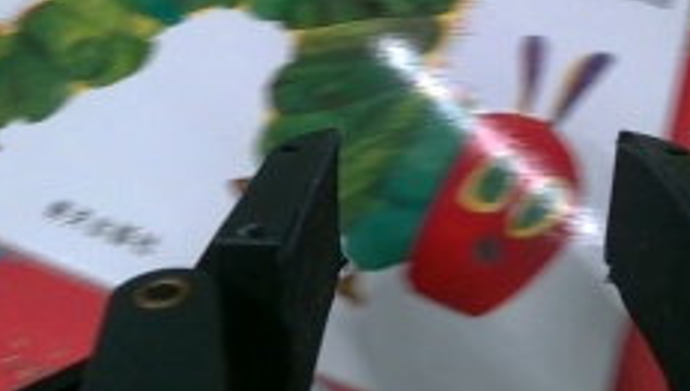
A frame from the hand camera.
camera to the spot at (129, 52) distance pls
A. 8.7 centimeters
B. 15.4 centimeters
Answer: B
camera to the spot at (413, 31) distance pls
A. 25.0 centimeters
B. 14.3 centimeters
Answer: B
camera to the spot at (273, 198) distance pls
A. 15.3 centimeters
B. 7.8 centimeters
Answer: B
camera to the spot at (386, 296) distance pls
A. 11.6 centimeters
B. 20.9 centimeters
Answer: A
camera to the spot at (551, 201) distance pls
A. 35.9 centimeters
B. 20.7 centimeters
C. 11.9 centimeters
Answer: C
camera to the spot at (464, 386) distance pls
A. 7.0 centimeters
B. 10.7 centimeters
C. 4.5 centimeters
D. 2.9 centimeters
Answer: B
